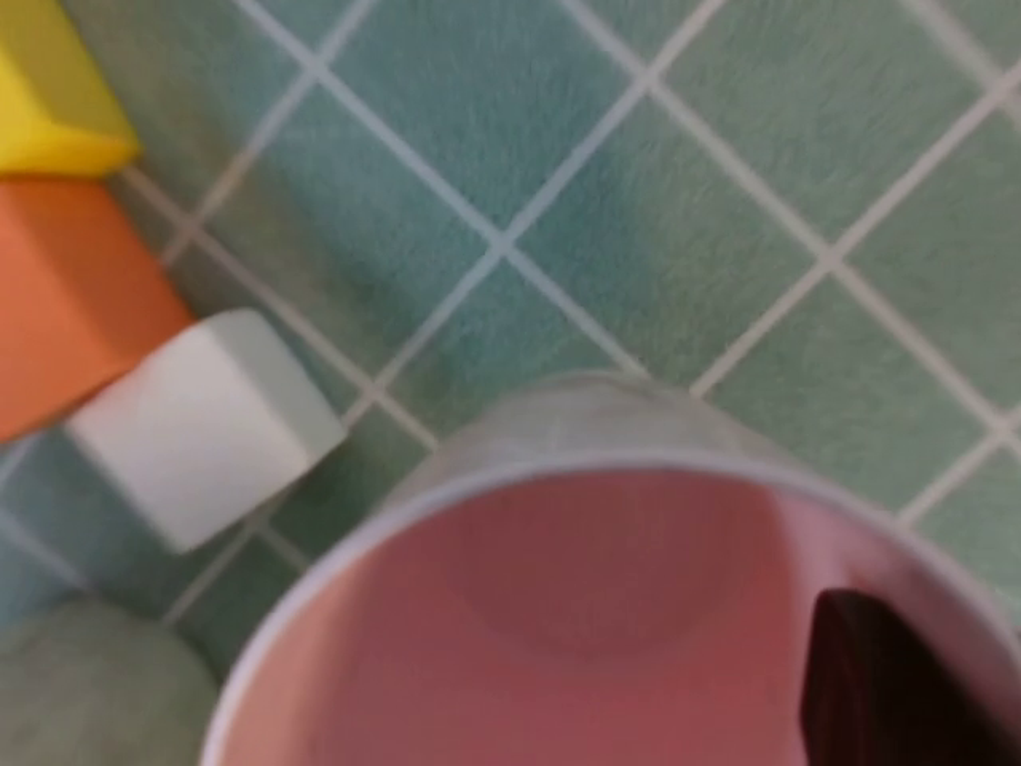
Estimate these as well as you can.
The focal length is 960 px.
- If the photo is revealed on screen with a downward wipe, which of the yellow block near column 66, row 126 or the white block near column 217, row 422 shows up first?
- The yellow block
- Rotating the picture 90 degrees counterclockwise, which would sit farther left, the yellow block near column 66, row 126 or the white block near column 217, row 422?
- The yellow block
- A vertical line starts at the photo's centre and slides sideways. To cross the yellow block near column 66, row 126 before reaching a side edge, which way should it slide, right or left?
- Left
